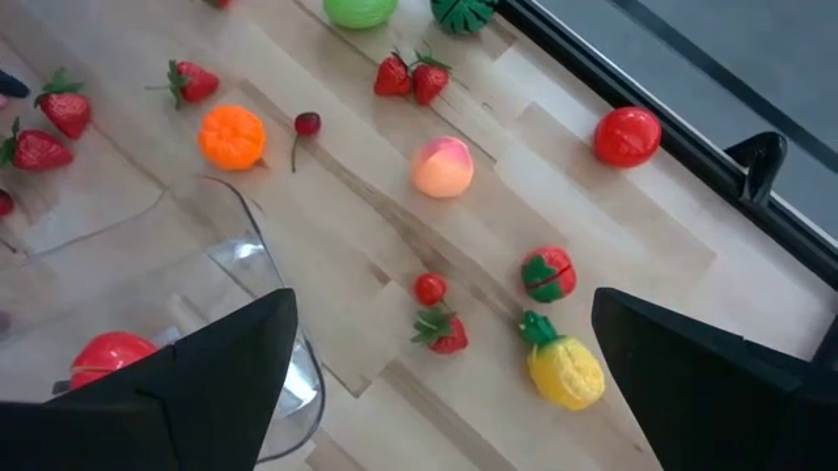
Q1. so is the red strawberry located at (66, 105) more than 0.3 m from the fingertips in a straight line or what?
[A] No [B] Yes
A1. B

Q2. Would a 0.3 m forward shift leave the gripper's fingertips beyond the yellow toy pineapple?
[A] Yes [B] No
A2. A

Q3. Judging by the photo, is the yellow toy pineapple left of the gripper fingertips or right of them?
[A] right [B] left
A3. A

Q4. To bring the round red toy fruit located at (626, 136) to the red strawberry located at (66, 105), is the motion to the right or to the left in the image?
[A] left [B] right
A4. A

Q5. To be placed on the round red toy fruit located at (626, 136), does the yellow toy pineapple have to go down or up in the frame?
[A] down [B] up
A5. B

